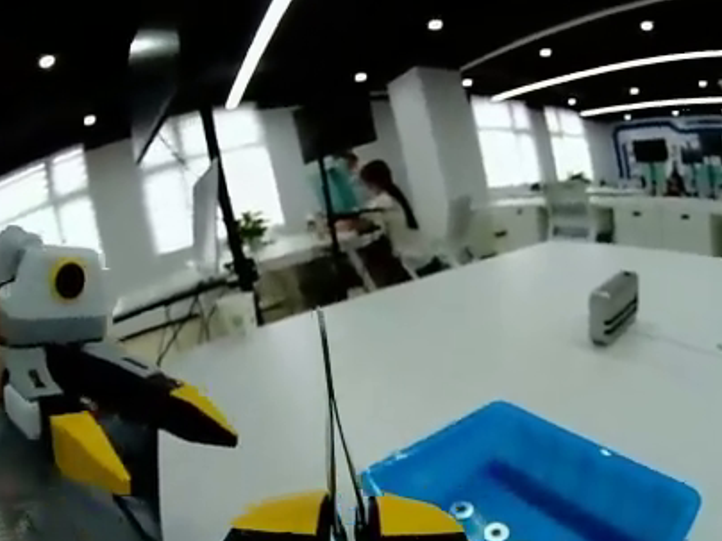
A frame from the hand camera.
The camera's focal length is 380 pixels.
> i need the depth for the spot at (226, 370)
About 53.2 cm.
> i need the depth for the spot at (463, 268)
About 92.5 cm.
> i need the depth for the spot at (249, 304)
About 66.3 cm.
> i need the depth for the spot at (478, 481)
About 22.8 cm.
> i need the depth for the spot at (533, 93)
About 528.0 cm.
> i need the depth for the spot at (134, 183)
About 377.0 cm.
